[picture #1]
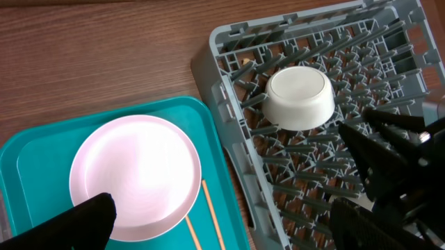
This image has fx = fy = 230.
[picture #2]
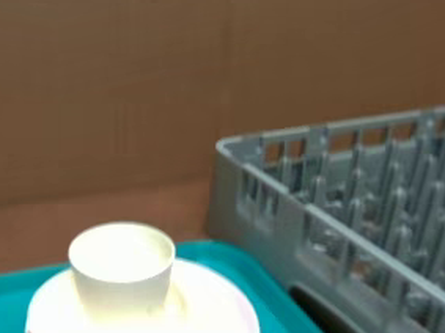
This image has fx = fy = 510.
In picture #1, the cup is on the right.
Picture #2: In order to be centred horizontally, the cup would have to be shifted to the right.
